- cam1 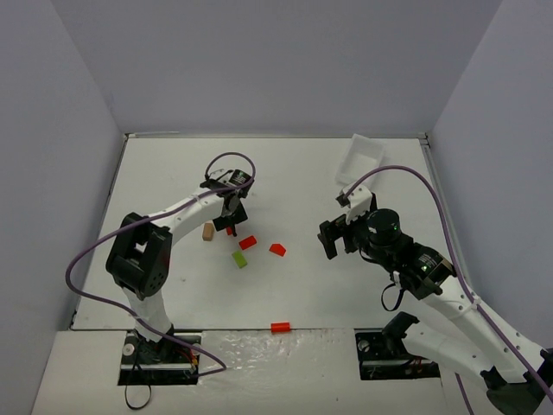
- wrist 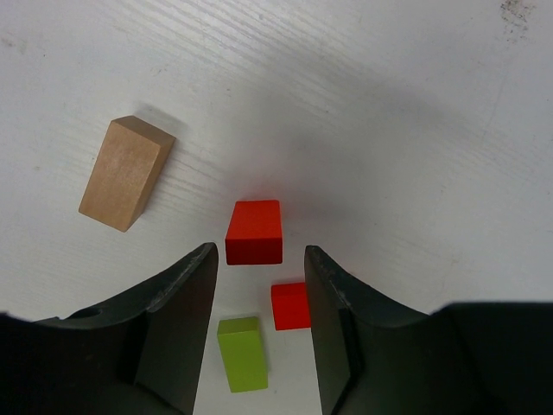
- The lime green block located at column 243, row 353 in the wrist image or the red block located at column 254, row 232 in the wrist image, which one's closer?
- The red block is the nearer one.
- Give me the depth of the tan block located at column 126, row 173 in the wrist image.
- Maybe 156 mm.
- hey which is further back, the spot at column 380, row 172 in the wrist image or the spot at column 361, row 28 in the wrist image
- the spot at column 380, row 172 in the wrist image
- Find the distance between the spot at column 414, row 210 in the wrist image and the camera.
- 191 mm, roughly.
